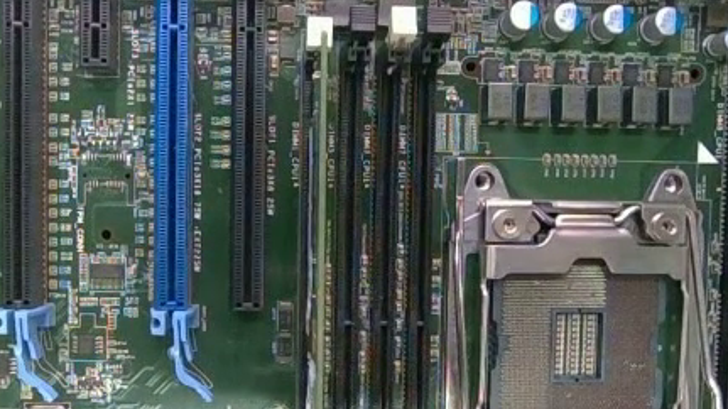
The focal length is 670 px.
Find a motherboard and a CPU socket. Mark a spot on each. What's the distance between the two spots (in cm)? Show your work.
Motherboard: at (181, 161), depth ≈ 18.3 cm
CPU socket: at (578, 359), depth ≈ 19.3 cm
Difference in the image plane ≈ 12.7 cm
Depth difference = 19.3 - 18.3 = 1.0 cm
Distance = sqrt(difference in the image plane^2 + depth difference^2) = sqrt(12.7^2 + 1.0^2) = 12.7 cm
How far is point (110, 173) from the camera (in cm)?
18.7
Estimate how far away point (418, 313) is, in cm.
19.1
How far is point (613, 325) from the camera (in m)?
0.193
